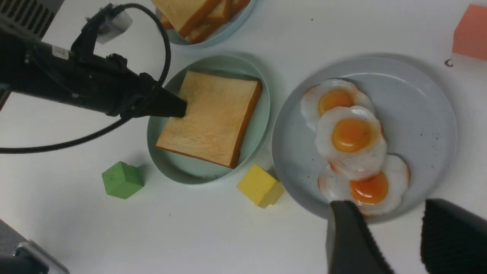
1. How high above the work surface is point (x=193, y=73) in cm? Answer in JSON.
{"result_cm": 2.0}
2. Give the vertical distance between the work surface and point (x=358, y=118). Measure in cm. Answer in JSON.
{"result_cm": 1.6}
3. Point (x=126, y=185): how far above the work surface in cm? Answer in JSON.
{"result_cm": 2.7}
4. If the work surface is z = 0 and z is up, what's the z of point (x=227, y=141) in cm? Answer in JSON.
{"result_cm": 1.9}
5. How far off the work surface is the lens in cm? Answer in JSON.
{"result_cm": 36.9}
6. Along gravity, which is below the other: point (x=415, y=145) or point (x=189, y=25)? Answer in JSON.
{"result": "point (x=415, y=145)"}
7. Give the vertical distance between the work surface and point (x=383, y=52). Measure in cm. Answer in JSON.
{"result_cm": 0.0}
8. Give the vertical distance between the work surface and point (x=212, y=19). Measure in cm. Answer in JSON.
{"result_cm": 2.7}
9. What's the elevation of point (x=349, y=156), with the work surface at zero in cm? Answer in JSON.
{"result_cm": 2.0}
